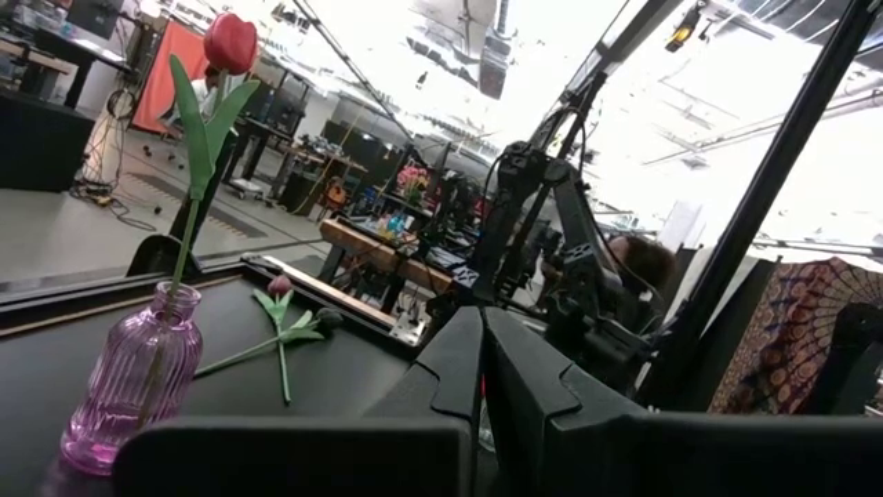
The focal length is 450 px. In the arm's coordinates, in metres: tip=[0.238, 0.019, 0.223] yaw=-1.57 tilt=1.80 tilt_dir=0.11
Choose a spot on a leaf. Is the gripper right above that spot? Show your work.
Leaf: at (185, 97)
Spot straight below the gripper: below the image
Gap right in the image: about -0.171 m
Gap up in the image: about 0.134 m
Image right, in the arm's axes = (cos(yaw), sin(yaw)) = (cos(-1.57), sin(-1.57)) = (0.001, -1.000)
Image up, in the arm's axes = (-sin(yaw), cos(yaw)) = (1.000, 0.001)
Move = gap right * image right + gap up * image up = -0.171 * (0.001, -1.000) + 0.134 * (1.000, 0.001) = (0.134, 0.171) m
Target = tip + move = (0.238, 0.019) + (0.134, 0.171) = (0.372, 0.190) m
Length of the move = sqrt(0.134^2 + 0.171^2) = 0.217 m
Lined up (within 0.02 m)? 0.217 >= 0.02, so no
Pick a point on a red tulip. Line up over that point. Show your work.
Red tulip: at (231, 36)
Spot straight below the gripper: below the image
Gap right in the image: about -0.218 m
Gap up in the image: about 0.231 m
Image right, in the arm's axes = (cos(yaw), sin(yaw)) = (cos(-1.57), sin(-1.57)) = (0.001, -1.000)
Image up, in the arm's axes = (-sin(yaw), cos(yaw)) = (1.000, 0.001)
Move = gap right * image right + gap up * image up = -0.218 * (0.001, -1.000) + 0.231 * (1.000, 0.001) = (0.231, 0.218) m
Target = tip + move = (0.238, 0.019) + (0.231, 0.218) = (0.469, 0.237) m
Length of the move = sqrt(0.231^2 + 0.218^2) = 0.318 m
Lined up before moving (within 0.02 m)? 0.318 >= 0.02, so no
